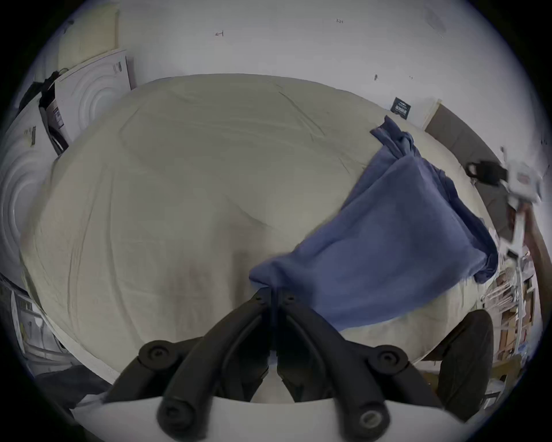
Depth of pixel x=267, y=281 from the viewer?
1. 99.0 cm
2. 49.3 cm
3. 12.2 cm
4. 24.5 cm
3
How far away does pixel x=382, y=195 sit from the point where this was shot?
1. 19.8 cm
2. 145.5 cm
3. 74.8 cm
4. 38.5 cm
1
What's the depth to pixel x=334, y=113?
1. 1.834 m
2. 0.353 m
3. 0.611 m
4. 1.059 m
2
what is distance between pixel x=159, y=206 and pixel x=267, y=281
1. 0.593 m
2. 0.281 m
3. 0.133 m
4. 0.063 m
3
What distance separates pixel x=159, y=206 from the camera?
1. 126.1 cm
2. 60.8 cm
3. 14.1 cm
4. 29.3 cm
3
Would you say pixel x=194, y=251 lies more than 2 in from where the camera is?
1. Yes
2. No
1
